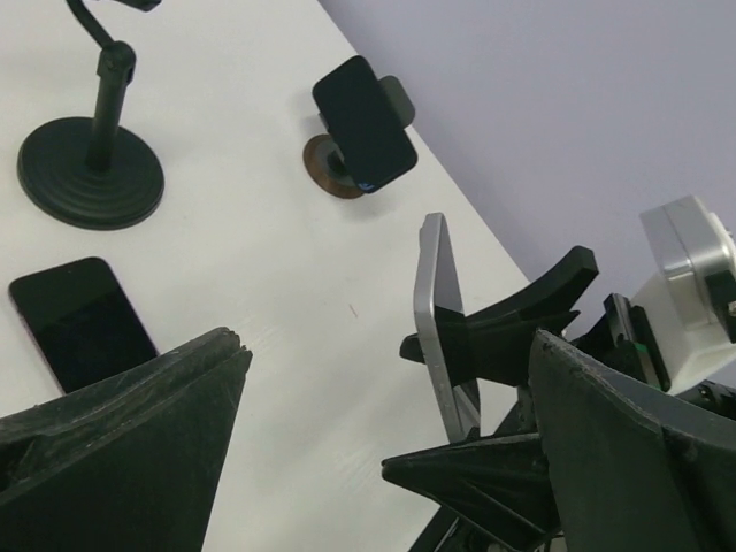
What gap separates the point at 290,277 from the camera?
52.3cm

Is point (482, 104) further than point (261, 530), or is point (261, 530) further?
point (482, 104)

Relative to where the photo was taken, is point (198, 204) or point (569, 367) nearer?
point (569, 367)

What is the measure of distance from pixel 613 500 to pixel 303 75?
677mm

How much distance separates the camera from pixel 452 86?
728mm

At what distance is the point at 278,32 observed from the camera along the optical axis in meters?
0.686

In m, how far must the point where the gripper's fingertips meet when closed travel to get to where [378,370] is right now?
0.388

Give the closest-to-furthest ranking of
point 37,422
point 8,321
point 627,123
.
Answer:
1. point 37,422
2. point 8,321
3. point 627,123

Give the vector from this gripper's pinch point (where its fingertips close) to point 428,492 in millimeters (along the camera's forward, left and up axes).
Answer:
(89, -24, -87)

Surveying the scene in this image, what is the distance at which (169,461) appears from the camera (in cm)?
10.5

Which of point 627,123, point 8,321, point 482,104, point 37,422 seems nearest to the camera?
point 37,422

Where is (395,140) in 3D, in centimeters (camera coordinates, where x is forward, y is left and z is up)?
(53.0, -3.0, 14.3)

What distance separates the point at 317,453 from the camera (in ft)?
1.492

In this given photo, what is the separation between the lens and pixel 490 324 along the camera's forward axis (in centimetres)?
27.6

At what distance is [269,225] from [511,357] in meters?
0.328

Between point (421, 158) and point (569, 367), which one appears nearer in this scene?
point (569, 367)

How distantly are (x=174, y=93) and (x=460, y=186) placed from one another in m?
0.431

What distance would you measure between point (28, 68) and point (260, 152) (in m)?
0.220

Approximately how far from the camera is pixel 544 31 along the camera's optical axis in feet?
2.025

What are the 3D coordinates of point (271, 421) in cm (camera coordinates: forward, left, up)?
(44.6, 8.4, -12.9)

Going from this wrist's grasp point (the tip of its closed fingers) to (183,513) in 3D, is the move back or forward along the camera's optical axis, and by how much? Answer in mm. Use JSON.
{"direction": "back", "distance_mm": 38}

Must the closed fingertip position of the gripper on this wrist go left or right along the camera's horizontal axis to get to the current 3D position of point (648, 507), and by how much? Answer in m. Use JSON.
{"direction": "right", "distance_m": 0.037}

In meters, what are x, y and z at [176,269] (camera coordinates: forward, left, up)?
(0.463, 0.173, 0.006)

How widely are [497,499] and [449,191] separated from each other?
0.557 m

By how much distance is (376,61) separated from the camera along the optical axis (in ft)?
2.601

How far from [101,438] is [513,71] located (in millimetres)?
697

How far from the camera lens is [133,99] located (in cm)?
52.1
